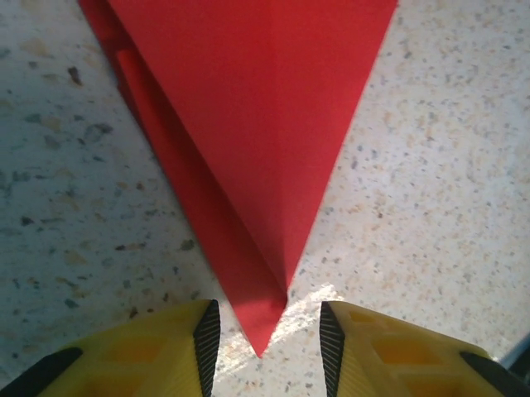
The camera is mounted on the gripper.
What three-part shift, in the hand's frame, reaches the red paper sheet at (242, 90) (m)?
Left: 0.008 metres / up: 0.060 metres / forward: 0.021 metres
